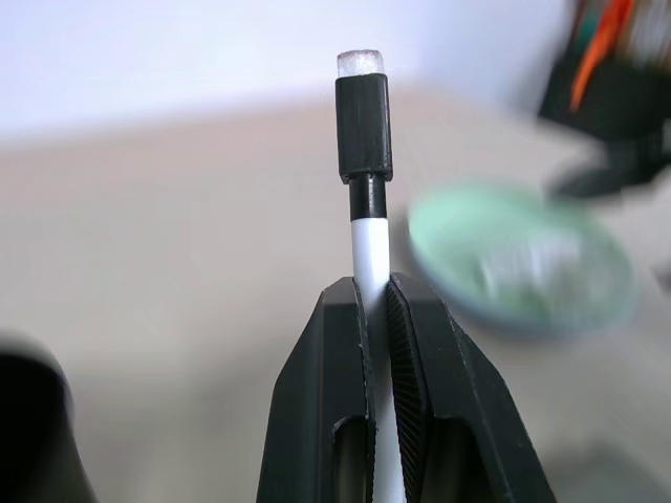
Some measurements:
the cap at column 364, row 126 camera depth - 10.0 centimetres
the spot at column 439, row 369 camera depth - 6.3 centimetres
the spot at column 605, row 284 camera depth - 34.8 centimetres
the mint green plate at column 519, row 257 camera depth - 38.3 centimetres
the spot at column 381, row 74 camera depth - 10.2 centimetres
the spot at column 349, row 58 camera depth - 10.3 centimetres
